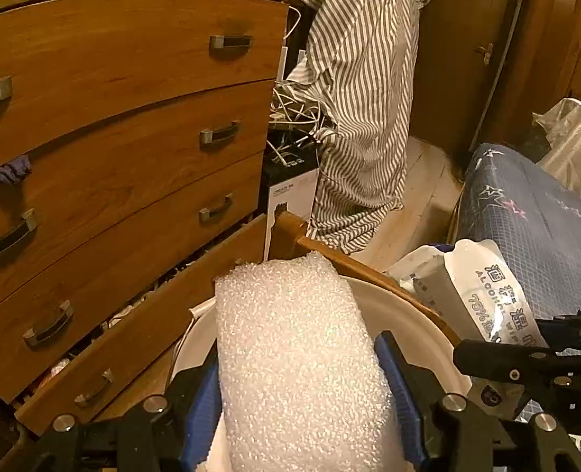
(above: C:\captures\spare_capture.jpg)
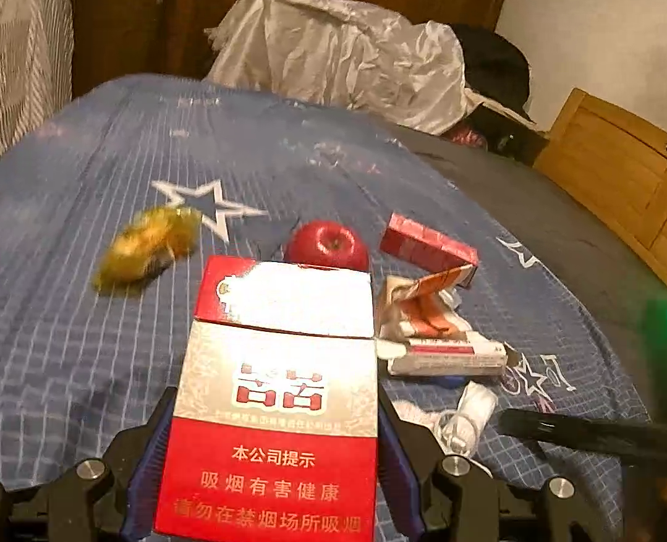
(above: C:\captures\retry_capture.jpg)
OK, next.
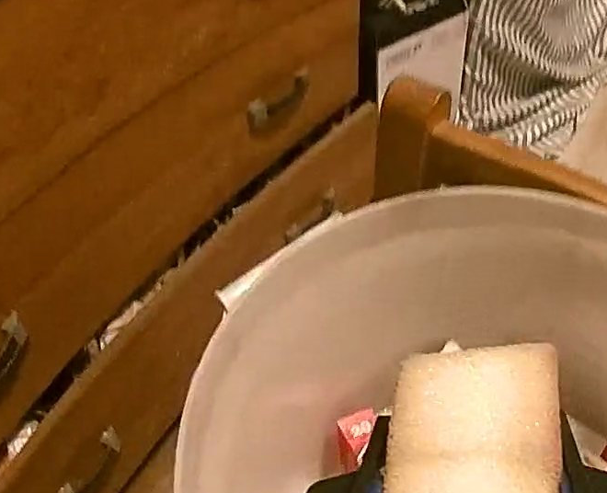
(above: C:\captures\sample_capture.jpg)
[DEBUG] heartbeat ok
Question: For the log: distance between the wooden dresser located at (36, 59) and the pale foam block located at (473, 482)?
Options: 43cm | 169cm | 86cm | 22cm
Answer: 43cm

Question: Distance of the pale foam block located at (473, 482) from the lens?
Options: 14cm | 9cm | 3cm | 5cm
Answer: 9cm

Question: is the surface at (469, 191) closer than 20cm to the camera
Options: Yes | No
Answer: No

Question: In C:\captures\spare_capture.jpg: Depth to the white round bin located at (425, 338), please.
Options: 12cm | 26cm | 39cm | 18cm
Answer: 26cm

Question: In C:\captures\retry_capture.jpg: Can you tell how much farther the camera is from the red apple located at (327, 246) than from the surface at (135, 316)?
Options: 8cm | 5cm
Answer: 8cm

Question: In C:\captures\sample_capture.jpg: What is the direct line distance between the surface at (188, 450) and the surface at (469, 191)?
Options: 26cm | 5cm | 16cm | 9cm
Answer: 16cm

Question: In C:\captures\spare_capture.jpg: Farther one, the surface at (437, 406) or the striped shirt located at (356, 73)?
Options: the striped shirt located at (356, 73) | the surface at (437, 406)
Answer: the striped shirt located at (356, 73)

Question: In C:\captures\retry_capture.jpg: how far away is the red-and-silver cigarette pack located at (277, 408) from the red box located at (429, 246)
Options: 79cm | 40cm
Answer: 40cm

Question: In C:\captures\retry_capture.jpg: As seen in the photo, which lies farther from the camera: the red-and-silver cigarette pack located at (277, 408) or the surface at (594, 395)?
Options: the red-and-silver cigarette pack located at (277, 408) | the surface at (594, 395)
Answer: the surface at (594, 395)

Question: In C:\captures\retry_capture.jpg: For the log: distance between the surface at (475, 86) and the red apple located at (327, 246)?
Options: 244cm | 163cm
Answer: 163cm

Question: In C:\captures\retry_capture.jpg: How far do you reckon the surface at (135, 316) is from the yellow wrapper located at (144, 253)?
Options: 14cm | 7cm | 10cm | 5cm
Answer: 5cm

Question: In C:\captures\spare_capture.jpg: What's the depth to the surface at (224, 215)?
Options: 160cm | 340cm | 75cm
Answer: 75cm

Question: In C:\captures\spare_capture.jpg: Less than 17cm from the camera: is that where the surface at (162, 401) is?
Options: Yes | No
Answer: Yes

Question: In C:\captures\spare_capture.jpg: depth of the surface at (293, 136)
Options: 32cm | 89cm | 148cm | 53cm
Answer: 89cm

